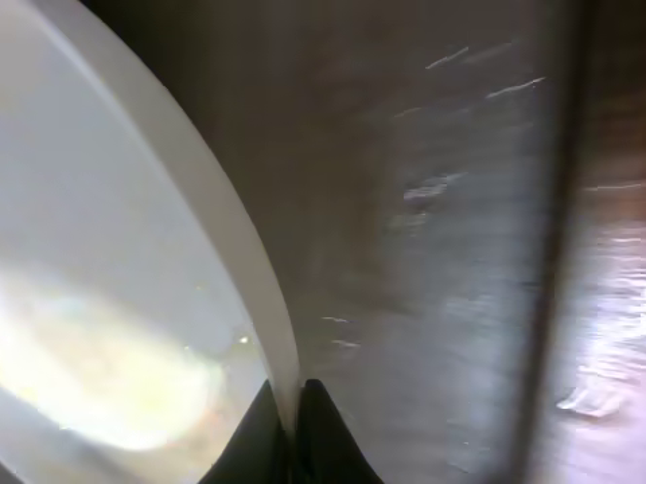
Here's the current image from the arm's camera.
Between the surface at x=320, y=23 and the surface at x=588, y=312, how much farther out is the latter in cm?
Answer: Estimated 2.9cm.
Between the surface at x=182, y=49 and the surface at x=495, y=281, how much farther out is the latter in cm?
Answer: Estimated 2.3cm.
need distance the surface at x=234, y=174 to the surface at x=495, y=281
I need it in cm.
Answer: Straight line: 10.2cm.
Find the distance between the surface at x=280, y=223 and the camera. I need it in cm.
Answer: Roughly 15.9cm.
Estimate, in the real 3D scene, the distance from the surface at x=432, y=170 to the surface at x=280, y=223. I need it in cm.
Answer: Straight line: 5.6cm.
